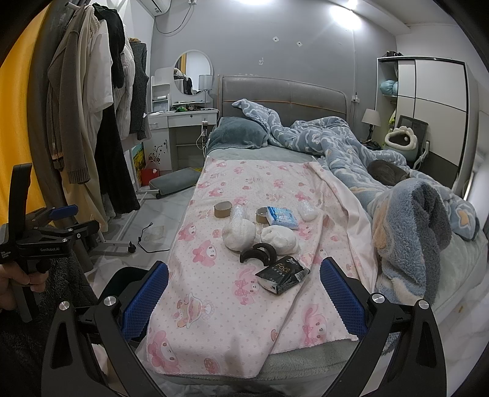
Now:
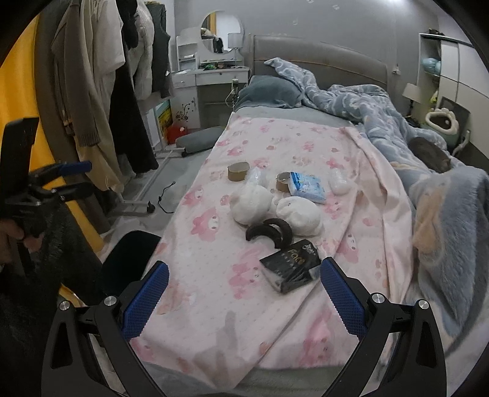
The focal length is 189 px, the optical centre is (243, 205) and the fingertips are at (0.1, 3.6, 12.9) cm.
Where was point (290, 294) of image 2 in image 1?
[284, 294]
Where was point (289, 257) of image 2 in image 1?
[277, 269]
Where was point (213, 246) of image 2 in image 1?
[214, 269]
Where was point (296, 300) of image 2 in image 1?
[290, 297]
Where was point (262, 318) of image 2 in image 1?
[267, 313]
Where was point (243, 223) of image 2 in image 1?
[236, 249]
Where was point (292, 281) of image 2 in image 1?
[284, 284]
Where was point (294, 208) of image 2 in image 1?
[275, 234]
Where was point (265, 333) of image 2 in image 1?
[273, 323]
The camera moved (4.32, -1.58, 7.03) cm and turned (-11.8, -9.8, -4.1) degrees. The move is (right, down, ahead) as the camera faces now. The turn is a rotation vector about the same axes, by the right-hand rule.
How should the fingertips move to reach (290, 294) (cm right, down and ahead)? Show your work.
In image 1: (284, 294)
Lens distortion: large, but it has little effect on this depth
With the camera's turn undone = (284, 294) rotated by (11.8, 9.8, 4.1) degrees = (310, 257)
Disparity in y = 257 - 294 = -37 px
Pixels from centre = 257 - 205 = 52 px
Depth = (focal length · move down - pixels from centre · move ahead) / disparity = (189 · (-1.58) - 52 · 7.03) / (-37) = (-298.62 - 365.56) / (-37) = -664.18 / (-37) = 18.0 cm
Right of the camera ≈ 4.9 cm
Down from the camera ≈ 9.4 cm
From the fingertips = (right, down, depth) - fingertips = (4.9, 9.4, 18.0) - (0.1, 3.6, 12.9) = (4.8, 5.8, 5.1) cm
Between the fingers? no
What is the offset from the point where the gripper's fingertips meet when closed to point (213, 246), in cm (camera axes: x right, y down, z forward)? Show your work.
In image 1: (214, 269)
Lens distortion: small
With the camera's turn undone = (214, 269) rotated by (11.8, 9.8, 4.1) degrees = (244, 226)
Disparity in x = 244 - 213 = 31 px
Pixels from centre = 244 - 243 = 1 px
Depth = (focal length · move right - pixels from centre · move ahead) / disparity = (189 · 4.32 - 1 · 7.03) / 31 = (816.48 - 7.03) / 31 = 809.45 / 31 = 26.1 cm
Right of the camera ≈ -4.4 cm
Down from the camera ≈ 5.8 cm
From the fingertips = (right, down, depth) - fingertips = (-4.4, 5.8, 26.1) - (0.1, 3.6, 12.9) = (-4.5, 2.2, 13.2) cm
Between the fingers? no
